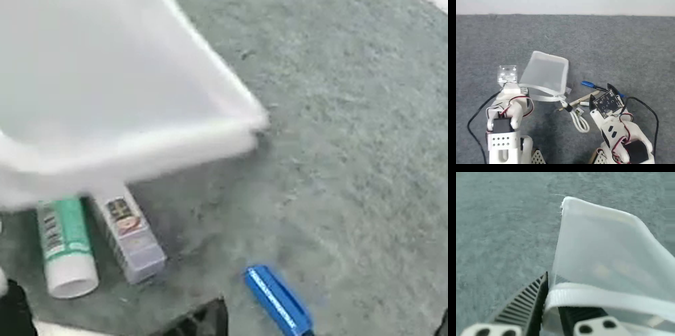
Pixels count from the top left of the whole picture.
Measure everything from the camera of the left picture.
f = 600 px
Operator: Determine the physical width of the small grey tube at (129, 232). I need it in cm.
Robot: 1.9 centimetres
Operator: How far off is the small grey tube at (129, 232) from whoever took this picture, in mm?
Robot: 271 millimetres
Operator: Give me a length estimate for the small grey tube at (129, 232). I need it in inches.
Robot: 1.7 inches
